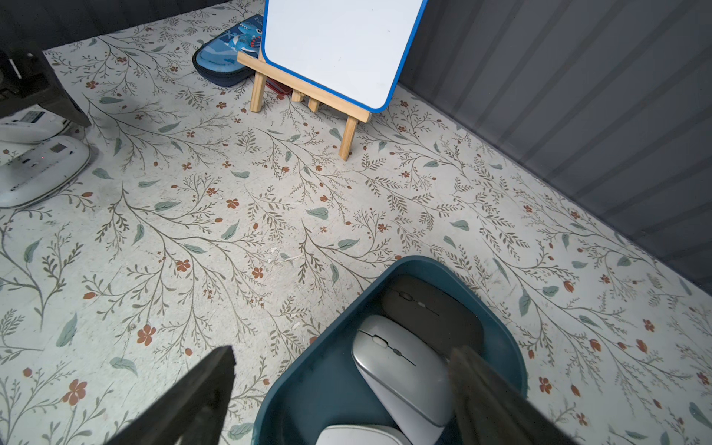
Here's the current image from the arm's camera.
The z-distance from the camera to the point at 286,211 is thirty-six centimetres.
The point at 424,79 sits fifty-six centimetres from the camera.
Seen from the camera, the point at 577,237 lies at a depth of forty-two centimetres.
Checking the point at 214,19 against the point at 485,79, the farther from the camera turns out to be the point at 214,19.
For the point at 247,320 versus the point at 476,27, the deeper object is the point at 476,27.
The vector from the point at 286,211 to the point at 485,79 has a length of forty-five centimetres.
